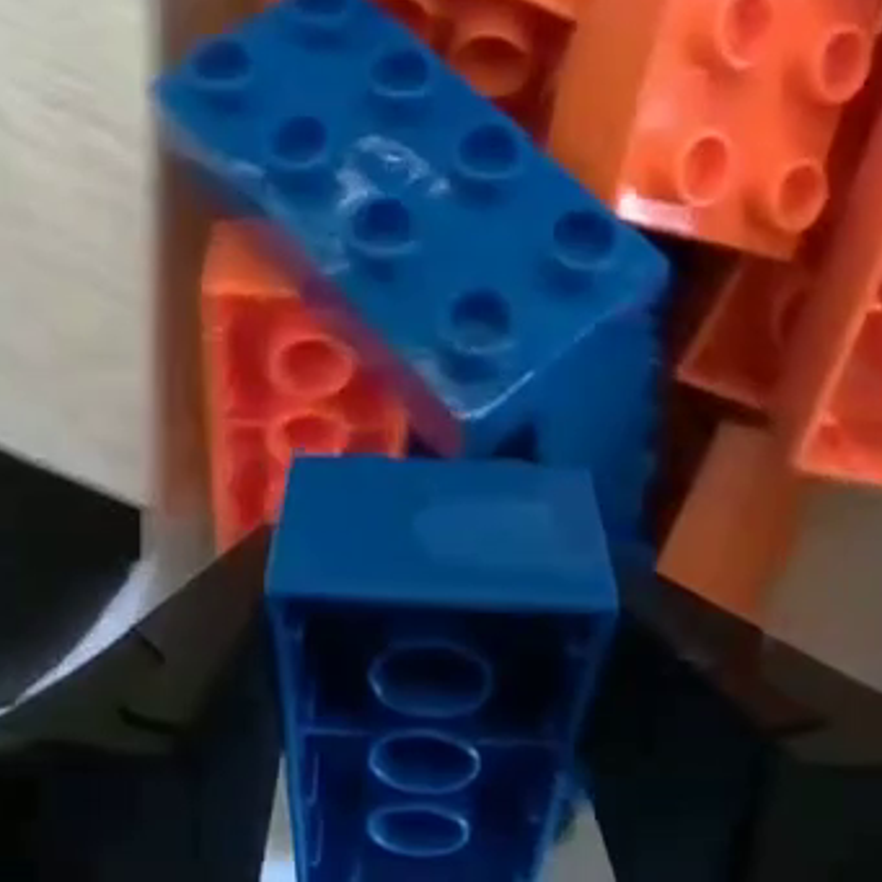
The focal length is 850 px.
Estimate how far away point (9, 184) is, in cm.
20.0
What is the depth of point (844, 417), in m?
0.110
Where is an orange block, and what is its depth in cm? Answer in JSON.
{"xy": [298, 402], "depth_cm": 13.4}
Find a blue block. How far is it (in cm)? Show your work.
Location: (453, 244)
Opposite edges: (261, 16), (573, 383)
Span in the image = sqrt((573 - 261)^2 + (383 - 16)^2) = 482 px
True span ≈ 6.3 cm
Depth = focal length * true span / span in the image = 850 * 6.3 / 482 = 11.1 cm
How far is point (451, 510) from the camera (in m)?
0.086
